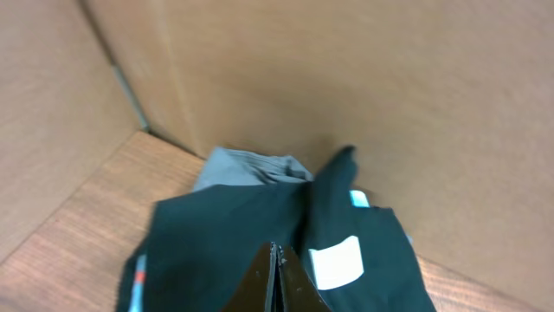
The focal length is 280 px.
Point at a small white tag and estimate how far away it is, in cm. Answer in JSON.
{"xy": [338, 263], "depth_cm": 21.2}
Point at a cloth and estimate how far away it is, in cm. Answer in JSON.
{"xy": [235, 167], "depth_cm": 31.7}
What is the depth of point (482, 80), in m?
0.180
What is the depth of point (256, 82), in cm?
26.2
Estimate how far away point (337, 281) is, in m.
0.210
